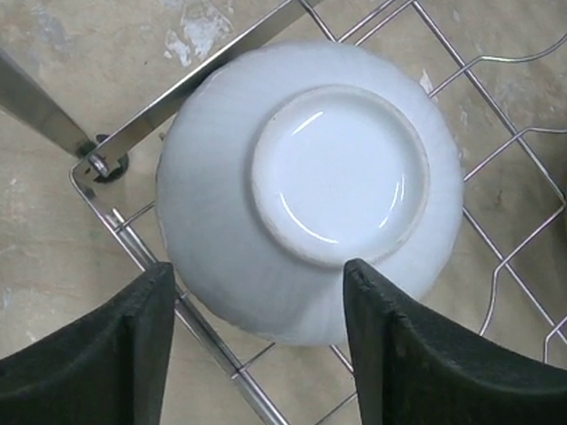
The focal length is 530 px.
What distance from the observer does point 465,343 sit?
0.09 meters

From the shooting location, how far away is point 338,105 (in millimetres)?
160

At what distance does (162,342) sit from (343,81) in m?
0.10

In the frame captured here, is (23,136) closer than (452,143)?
No

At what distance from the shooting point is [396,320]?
0.331ft

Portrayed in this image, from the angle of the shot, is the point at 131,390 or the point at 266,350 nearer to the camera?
the point at 131,390

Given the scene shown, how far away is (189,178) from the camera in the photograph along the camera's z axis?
0.17 meters

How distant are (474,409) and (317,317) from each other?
0.11m

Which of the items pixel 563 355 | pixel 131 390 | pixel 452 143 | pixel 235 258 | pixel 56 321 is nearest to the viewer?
pixel 131 390

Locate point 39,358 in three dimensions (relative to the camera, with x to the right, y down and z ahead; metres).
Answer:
(-0.039, 0.023, 0.083)

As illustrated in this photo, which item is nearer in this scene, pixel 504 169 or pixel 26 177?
pixel 26 177

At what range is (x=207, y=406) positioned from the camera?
26.0 cm

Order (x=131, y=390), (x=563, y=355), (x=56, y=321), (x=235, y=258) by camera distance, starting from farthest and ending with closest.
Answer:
(x=563, y=355), (x=56, y=321), (x=235, y=258), (x=131, y=390)

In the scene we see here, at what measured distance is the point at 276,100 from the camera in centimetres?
16.9

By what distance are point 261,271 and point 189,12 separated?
0.17 metres

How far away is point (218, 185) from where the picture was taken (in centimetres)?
16.9

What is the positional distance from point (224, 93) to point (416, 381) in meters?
0.12

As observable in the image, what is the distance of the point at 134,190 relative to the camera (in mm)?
262

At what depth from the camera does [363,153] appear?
6.33 inches

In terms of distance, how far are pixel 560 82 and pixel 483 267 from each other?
11.2cm

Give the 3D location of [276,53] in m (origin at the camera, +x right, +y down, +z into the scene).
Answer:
(-0.003, -0.054, 0.181)

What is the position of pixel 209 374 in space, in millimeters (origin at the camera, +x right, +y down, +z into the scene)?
(-37, 80, 261)

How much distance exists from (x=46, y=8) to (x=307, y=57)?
0.527 feet
